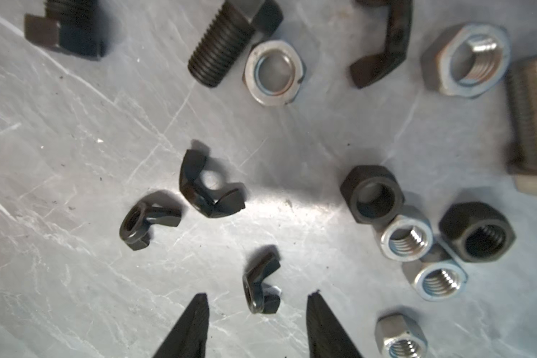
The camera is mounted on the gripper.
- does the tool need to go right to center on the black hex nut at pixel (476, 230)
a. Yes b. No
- a
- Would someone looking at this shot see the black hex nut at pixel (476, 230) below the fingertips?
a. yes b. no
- b
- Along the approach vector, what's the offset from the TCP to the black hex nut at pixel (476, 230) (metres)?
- 0.029 m.
